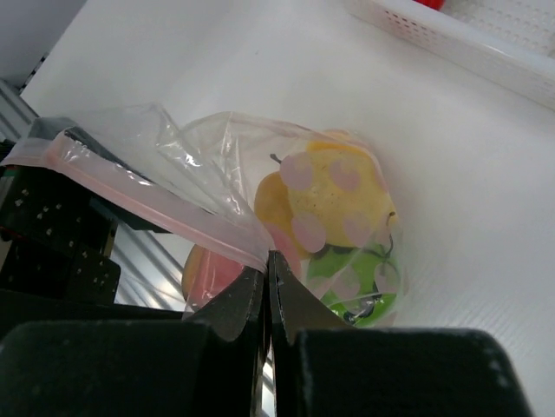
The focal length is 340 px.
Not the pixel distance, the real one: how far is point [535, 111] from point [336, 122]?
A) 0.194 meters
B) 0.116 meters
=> A)
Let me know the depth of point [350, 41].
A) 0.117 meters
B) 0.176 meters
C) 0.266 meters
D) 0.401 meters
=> D)
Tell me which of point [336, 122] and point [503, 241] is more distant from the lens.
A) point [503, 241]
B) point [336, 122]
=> B)
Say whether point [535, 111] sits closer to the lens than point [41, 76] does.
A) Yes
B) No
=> A)
